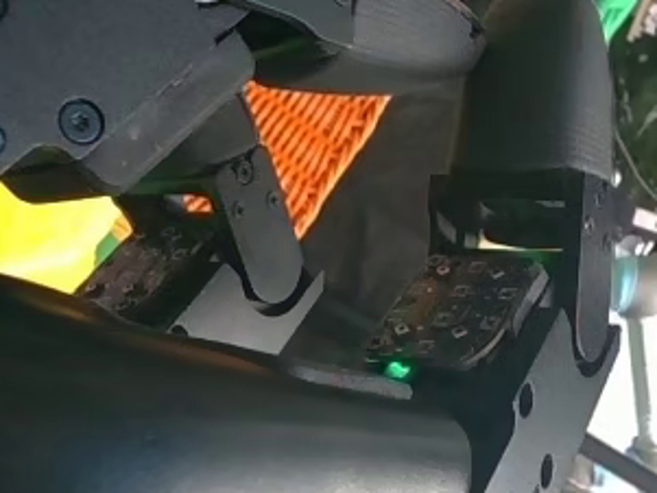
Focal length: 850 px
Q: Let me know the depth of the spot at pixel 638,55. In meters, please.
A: About 3.73 m.
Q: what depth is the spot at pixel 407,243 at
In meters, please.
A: Its depth is about 0.98 m.
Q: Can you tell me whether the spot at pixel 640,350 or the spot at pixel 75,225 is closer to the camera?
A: The spot at pixel 75,225 is nearer the lens.
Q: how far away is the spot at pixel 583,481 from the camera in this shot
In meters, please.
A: Somewhere near 1.45 m.
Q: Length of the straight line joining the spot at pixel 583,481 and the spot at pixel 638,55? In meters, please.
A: 2.80 m
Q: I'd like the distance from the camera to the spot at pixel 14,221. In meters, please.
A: Estimated at 0.26 m.
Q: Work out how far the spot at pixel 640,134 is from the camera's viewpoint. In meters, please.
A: 3.63 m.
